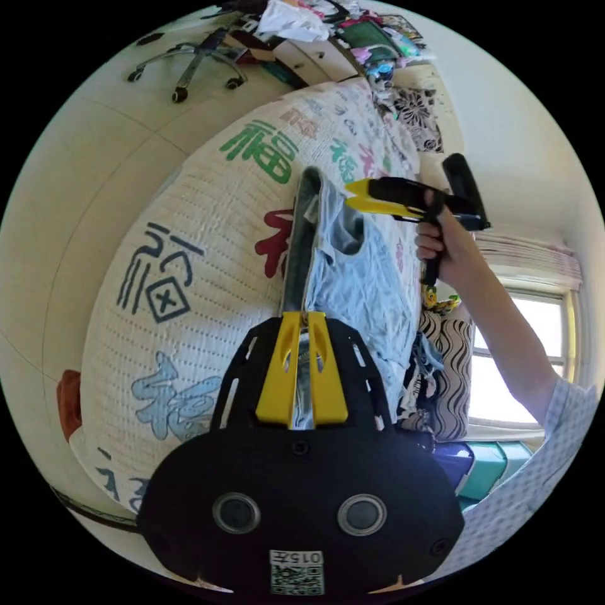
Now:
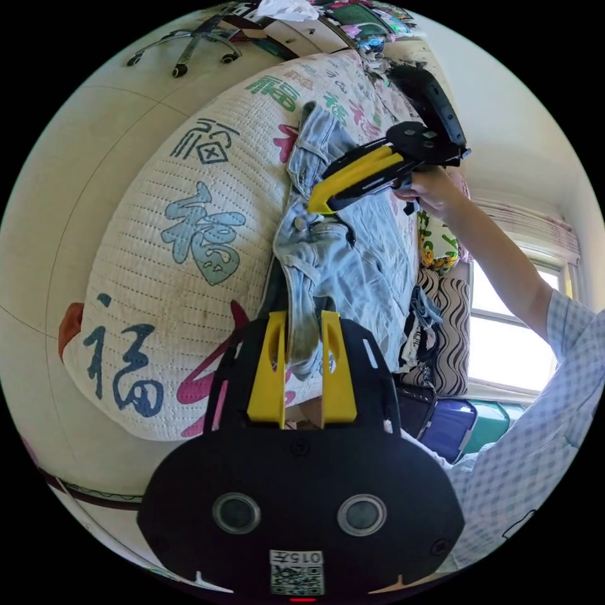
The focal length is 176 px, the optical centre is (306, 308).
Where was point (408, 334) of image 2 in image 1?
[407, 385]
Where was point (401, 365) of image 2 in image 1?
[399, 413]
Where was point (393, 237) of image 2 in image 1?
[397, 301]
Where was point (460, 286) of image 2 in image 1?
[462, 328]
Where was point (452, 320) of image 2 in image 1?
[454, 364]
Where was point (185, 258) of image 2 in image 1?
[167, 434]
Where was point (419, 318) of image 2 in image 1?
[420, 366]
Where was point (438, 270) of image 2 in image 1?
[441, 311]
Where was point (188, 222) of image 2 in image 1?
[160, 402]
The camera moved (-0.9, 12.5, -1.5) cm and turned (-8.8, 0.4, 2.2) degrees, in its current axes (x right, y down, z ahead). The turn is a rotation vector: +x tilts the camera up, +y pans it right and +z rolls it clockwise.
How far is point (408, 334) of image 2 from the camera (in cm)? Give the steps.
Match in image 1: (407, 385)
Lens distortion: too large to triangulate
Depth ~ 98.1 cm
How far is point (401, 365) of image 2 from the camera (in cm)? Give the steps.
Match in image 1: (399, 413)
Lens distortion: too large to triangulate
Depth ~ 98.9 cm
